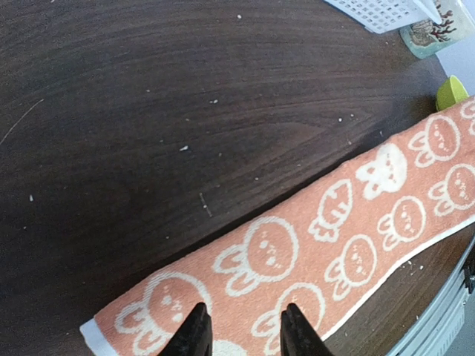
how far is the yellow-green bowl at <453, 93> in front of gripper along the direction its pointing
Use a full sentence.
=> Ignoring sideways offset, the yellow-green bowl is ahead of the fingertips along the gripper's axis by 26.2 cm.
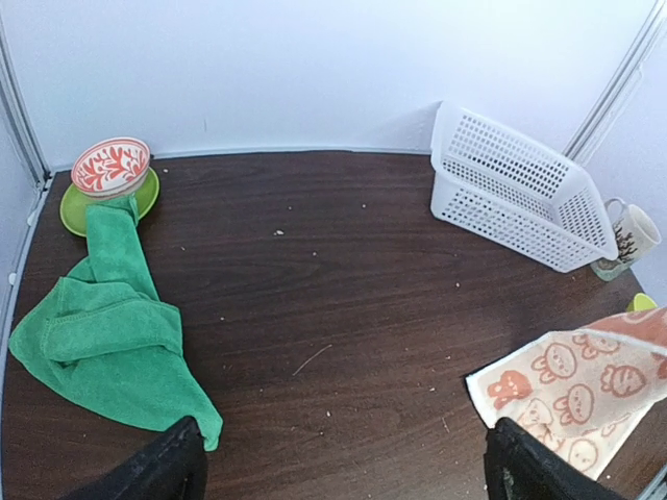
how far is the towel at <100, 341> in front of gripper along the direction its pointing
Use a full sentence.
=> Ignoring sideways offset, the towel at <100, 341> is ahead of the fingertips along the gripper's axis by 15.4 cm.
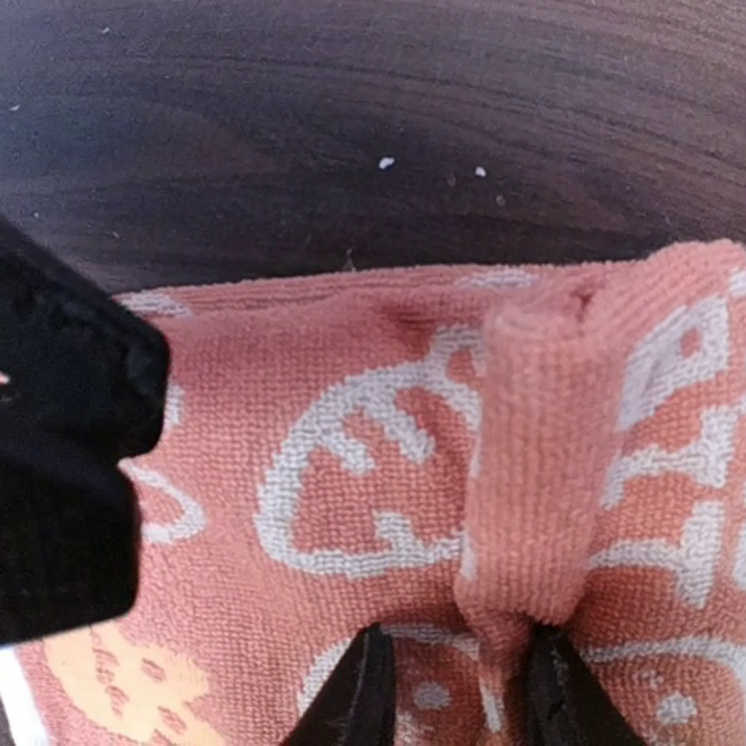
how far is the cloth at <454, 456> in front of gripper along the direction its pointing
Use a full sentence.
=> Ignoring sideways offset, the cloth is ahead of the fingertips along the gripper's axis by 1.2 cm.
